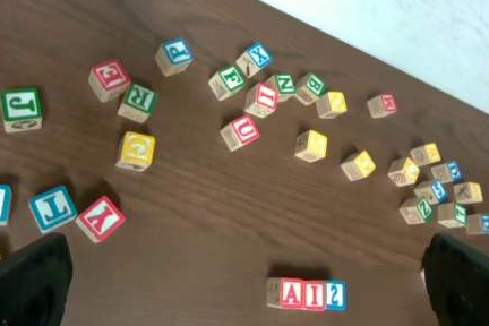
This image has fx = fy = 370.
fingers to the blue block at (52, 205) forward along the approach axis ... 182 mm
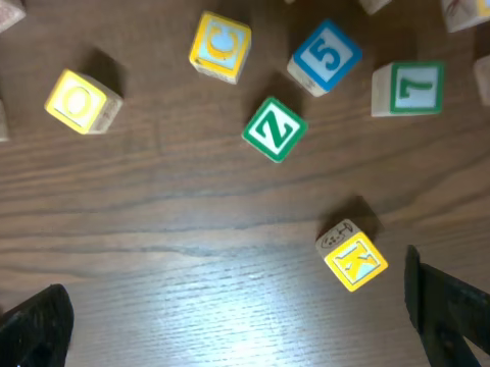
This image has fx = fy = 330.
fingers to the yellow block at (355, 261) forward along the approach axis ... 100 mm
